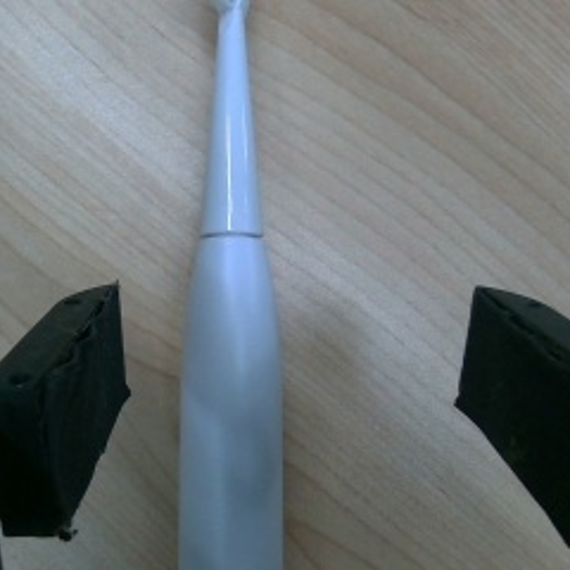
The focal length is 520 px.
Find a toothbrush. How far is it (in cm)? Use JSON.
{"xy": [229, 416], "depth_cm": 11.8}
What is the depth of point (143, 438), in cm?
13.6
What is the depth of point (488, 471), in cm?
14.4
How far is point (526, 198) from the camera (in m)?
0.149
